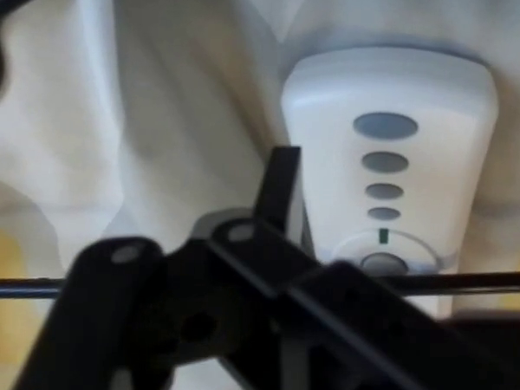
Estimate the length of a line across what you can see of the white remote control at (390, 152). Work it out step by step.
Actual size ≈ 7.1 cm
Edges: (390, 48), (390, 274)
Size in the image = 274 - 48 = 226 px
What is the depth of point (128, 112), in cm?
16.5
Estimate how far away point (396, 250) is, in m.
0.194
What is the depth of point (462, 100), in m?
0.172
